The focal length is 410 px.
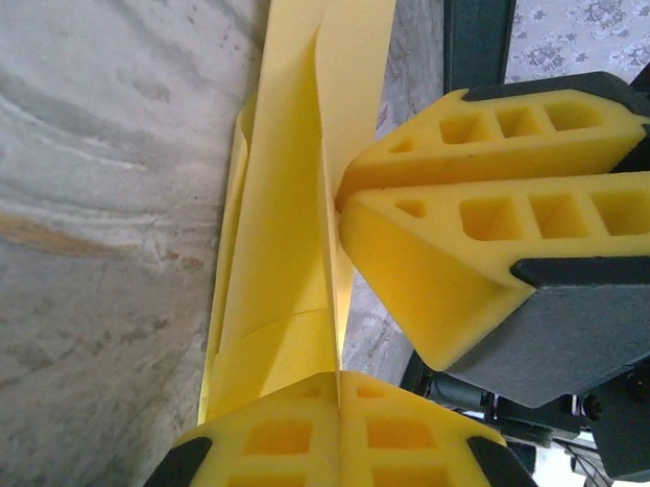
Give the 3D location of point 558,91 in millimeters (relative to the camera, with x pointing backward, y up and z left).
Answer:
(-96, 36, -56)

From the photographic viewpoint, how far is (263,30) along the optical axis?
0.254 feet

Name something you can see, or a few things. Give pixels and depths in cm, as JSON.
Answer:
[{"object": "folded yellow paper", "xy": [284, 199], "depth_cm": 8.6}]

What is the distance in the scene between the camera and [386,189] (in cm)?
8.4

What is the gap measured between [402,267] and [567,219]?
1.24 inches

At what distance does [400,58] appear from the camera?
0.18m

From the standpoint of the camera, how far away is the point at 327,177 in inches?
3.70

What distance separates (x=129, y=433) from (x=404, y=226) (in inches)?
2.22

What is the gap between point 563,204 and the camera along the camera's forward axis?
0.07 metres

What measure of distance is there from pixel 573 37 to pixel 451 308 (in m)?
0.65

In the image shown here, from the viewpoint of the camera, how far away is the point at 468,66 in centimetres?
29.2

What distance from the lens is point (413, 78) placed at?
209mm

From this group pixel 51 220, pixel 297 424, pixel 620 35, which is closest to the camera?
pixel 51 220

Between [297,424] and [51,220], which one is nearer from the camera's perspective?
[51,220]

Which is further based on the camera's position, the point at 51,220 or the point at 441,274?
the point at 441,274

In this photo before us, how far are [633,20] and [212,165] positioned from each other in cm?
68.8

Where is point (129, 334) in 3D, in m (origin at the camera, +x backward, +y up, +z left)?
(-0.058, -0.013, 0.028)

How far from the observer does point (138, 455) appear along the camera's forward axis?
6.3 centimetres
